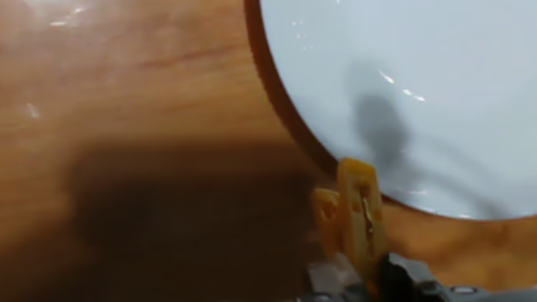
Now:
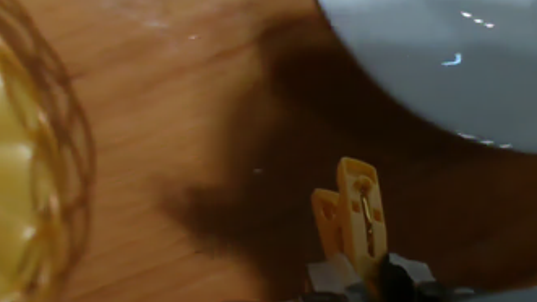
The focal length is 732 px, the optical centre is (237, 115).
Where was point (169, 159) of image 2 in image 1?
[67, 161]
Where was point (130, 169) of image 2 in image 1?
[22, 163]
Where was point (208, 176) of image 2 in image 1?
[104, 186]
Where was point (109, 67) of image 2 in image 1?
[27, 51]
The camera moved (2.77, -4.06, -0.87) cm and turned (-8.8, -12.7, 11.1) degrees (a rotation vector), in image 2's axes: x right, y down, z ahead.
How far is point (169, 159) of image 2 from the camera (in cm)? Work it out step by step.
In image 1: (67, 161)
Lens distortion: small
With the camera's turn undone = (67, 161) rotated by (8.8, 12.7, -11.1) degrees = (232, 64)
Shift in y = 64 - 159 = -95 px
Pixels from centre = 64 - 115 = -51 px
Depth = (focal length * move down - pixels from centre * move ahead) / shift = (732 * (-4.06) - (-51) * (-0.87)) / (-95) = (-2971.92 - 44.37) / (-95) = -3016.29 / (-95) = 31.8 cm
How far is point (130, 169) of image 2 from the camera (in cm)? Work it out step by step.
In image 1: (22, 163)
Lens distortion: small
With the camera's turn undone = (22, 163) rotated by (8.8, 12.7, -11.1) degrees = (192, 75)
Shift in y = 75 - 169 = -94 px
Pixels from centre = 75 - 115 = -40 px
Depth = (focal length * move down - pixels from centre * move ahead) / shift = (732 * (-4.06) - (-40) * (-0.87)) / (-94) = (-2971.92 - 34.8) / (-94) = -3006.72 / (-94) = 32.0 cm
